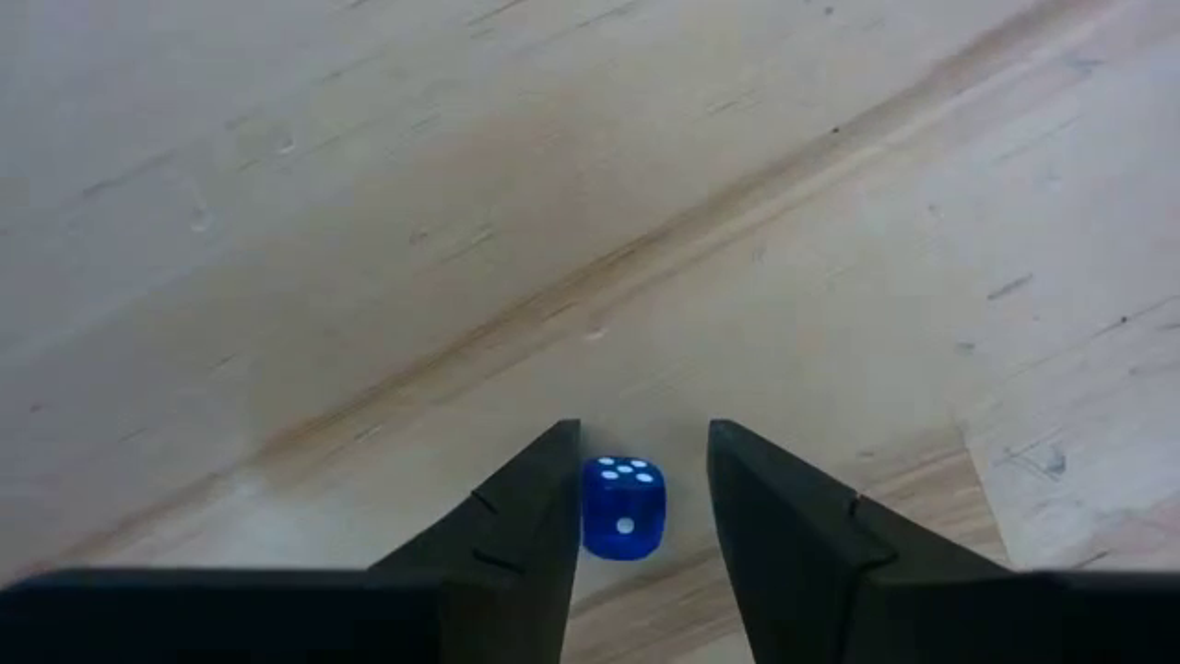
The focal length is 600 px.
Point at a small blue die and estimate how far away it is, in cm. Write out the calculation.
Location: (624, 511)
Edges: (624, 458), (624, 559)
Span in pixels = 559 - 458 = 101 px
Actual span ≈ 1.8 cm
Depth = focal length * actual span / span in pixels = 600 * 1.8 / 101 = 10.7 cm
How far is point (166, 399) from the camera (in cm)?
10.0
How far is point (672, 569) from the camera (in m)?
0.117
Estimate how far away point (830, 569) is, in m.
0.064
